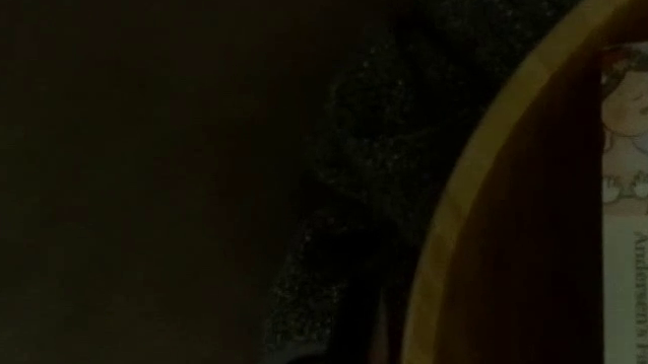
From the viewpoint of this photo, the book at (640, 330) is 19.2 centimeters away.
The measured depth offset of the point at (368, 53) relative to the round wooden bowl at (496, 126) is 8.2 centimeters.
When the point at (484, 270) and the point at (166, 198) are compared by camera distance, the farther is the point at (166, 198).
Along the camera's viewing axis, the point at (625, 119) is 20.2 centimeters out.
